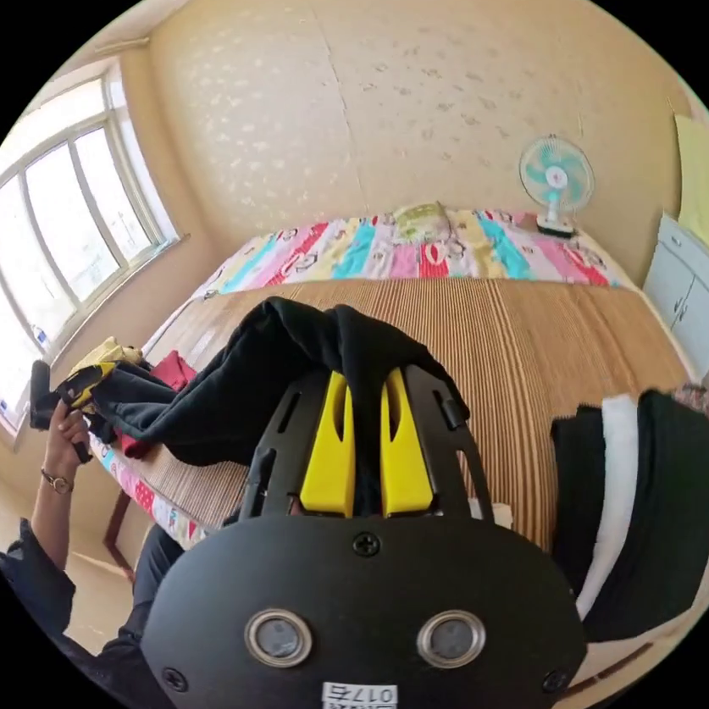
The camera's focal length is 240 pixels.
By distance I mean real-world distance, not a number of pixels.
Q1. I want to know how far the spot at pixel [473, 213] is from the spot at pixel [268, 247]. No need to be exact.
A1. 1.30m

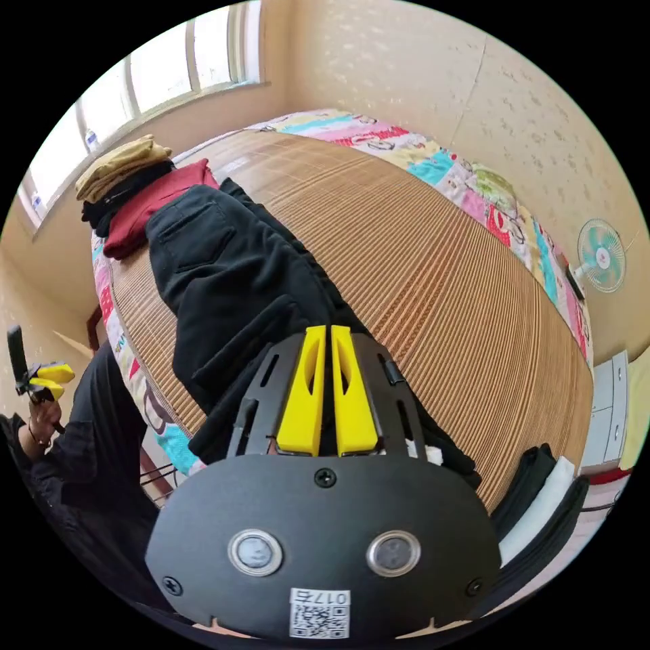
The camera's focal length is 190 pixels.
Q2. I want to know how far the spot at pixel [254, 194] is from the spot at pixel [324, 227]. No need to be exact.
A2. 0.22m

